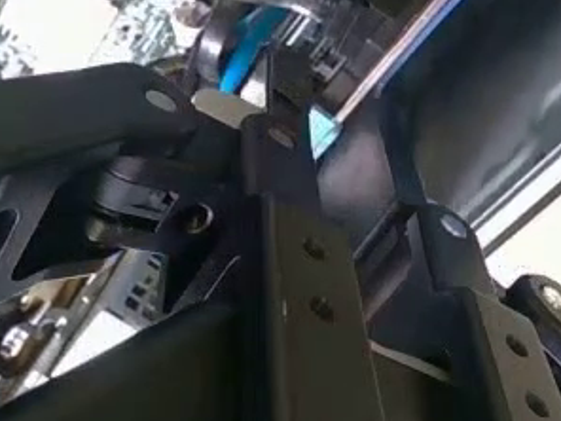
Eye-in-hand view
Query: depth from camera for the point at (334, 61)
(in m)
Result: Roughly 0.193 meters
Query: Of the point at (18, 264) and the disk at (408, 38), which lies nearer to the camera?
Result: The point at (18, 264)
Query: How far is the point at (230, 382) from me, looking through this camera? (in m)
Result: Roughly 0.078 meters
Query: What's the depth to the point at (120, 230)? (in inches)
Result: Roughly 4.1 inches
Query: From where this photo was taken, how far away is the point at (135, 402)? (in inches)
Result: Roughly 2.8 inches
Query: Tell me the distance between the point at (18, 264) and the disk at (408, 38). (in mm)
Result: Roughly 122 millimeters
